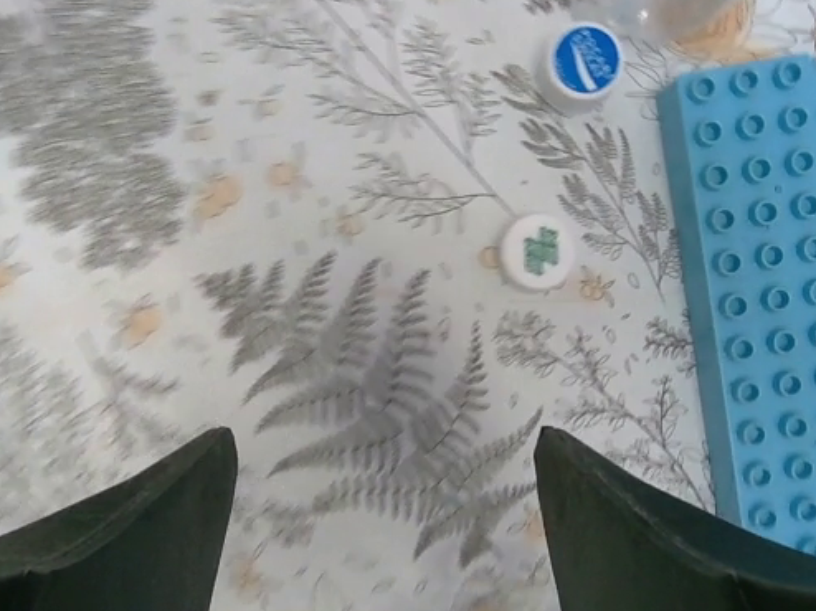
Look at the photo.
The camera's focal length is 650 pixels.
Prompt: Where does the blue-and-white bottle label at (587, 58) sit, left or right, with respect to the gripper?
Response: right

Prompt: How far past the fingertips, in the pointing direction, is the blue-and-white bottle label at (587, 58)? Give it in cm. Leave out the unit.
Response: 15.8

